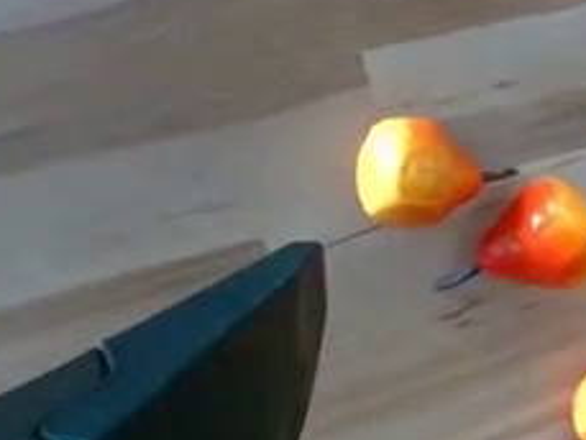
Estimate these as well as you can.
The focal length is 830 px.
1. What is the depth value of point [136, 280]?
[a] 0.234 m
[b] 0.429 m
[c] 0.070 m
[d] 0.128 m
[a]
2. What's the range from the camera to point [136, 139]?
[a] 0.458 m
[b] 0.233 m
[b]
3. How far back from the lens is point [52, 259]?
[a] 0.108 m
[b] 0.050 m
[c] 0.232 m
[c]
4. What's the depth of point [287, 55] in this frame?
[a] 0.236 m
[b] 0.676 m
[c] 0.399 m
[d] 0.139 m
[a]
